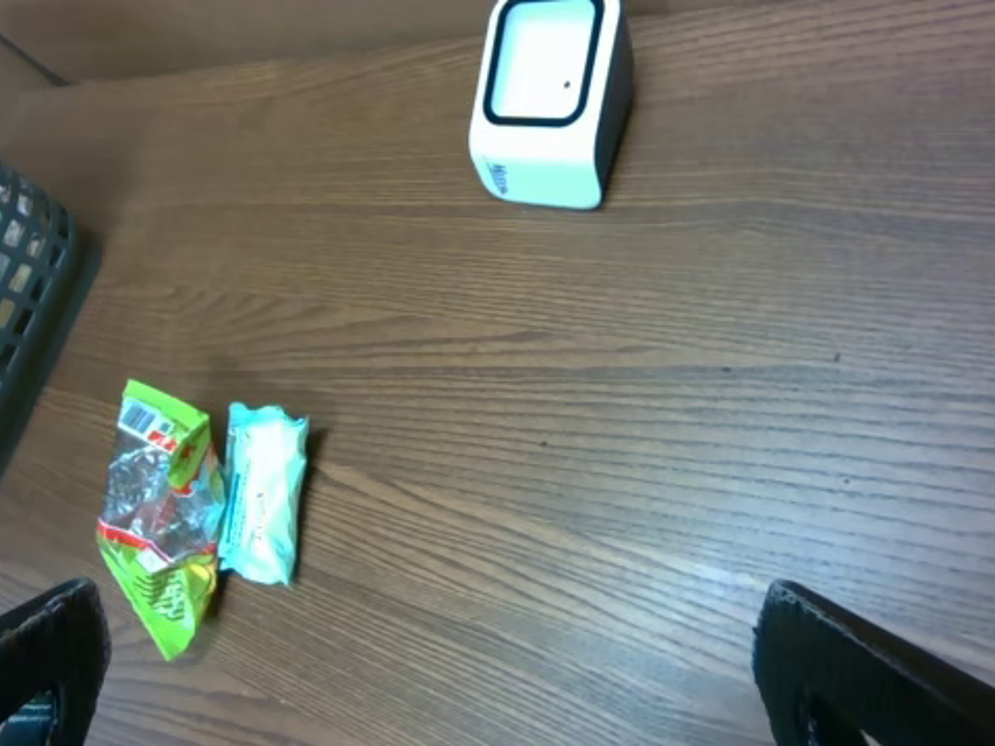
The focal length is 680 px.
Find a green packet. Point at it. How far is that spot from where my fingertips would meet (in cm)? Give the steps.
Where the fingertips would meet: at (425, 616), depth ≈ 9.5 cm
Green packet: at (158, 521), depth ≈ 47.3 cm
Ahead = object depth - fingertip depth = 47.3 - 9.5 = 37.8 cm
Right of the fingertips ≈ -18.9 cm
Down from the fingertips ≈ 7.2 cm
Total distance = √(ahead² + right² + down²) = √(37.8² + (-18.9)² + 7.2²) = 42.9 cm
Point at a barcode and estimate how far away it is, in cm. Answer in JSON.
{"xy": [135, 417], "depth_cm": 49.6}
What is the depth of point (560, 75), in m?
0.419
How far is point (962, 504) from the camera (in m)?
0.321
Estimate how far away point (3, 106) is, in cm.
93.7
